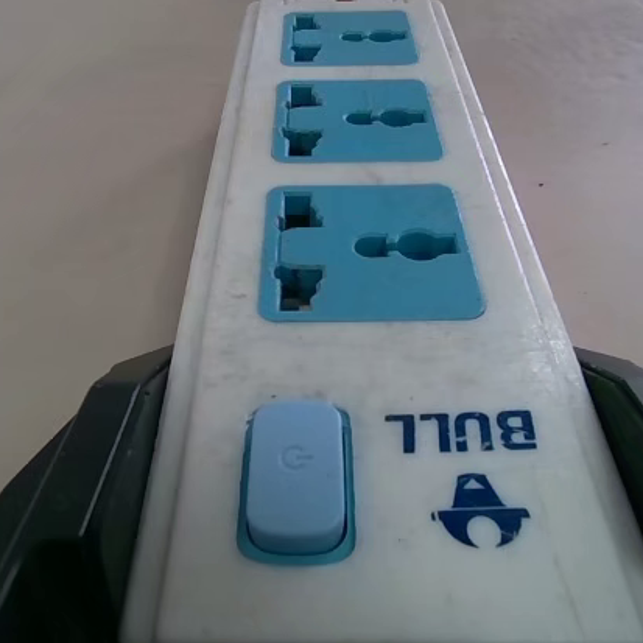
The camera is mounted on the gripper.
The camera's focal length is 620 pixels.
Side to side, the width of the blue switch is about 13 mm.
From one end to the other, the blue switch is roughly 19 mm.
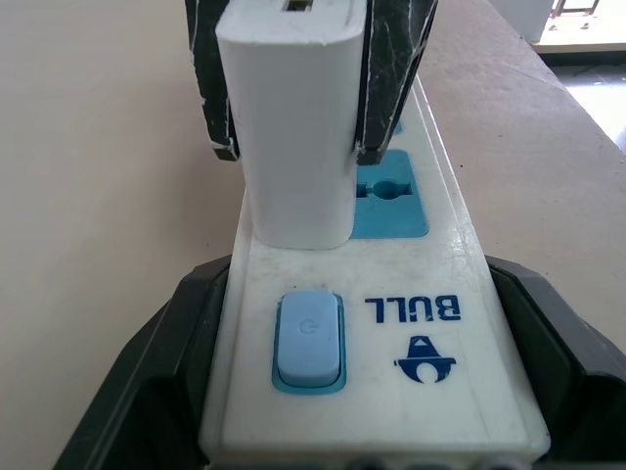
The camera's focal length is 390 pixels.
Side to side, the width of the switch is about 12 mm.
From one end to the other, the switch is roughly 19 mm.
